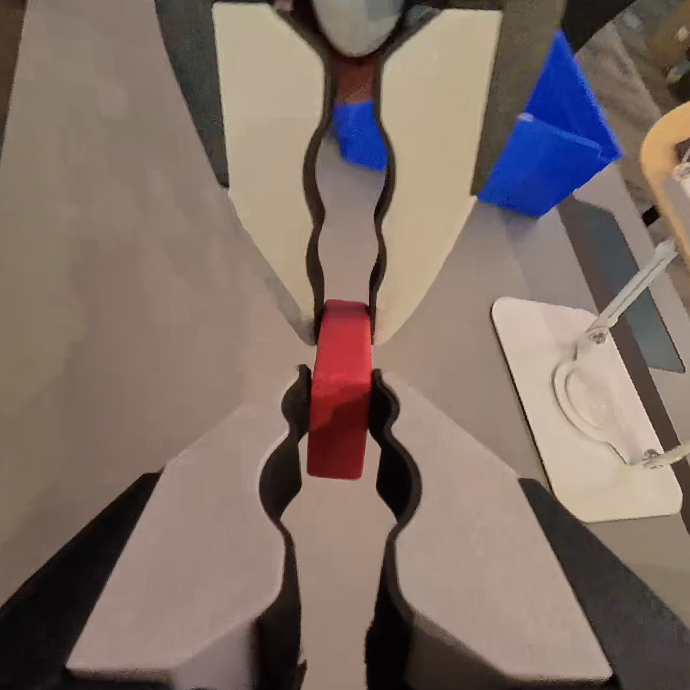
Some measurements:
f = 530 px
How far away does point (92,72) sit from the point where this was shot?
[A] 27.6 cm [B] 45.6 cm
[B]
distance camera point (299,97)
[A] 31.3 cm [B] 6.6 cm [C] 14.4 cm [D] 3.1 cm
[C]
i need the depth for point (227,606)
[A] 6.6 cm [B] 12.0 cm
[A]
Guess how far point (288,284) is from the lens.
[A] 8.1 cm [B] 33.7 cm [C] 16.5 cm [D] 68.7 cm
[C]
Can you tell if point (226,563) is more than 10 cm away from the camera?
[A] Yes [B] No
[B]
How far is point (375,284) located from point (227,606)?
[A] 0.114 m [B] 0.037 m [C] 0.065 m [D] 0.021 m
[A]
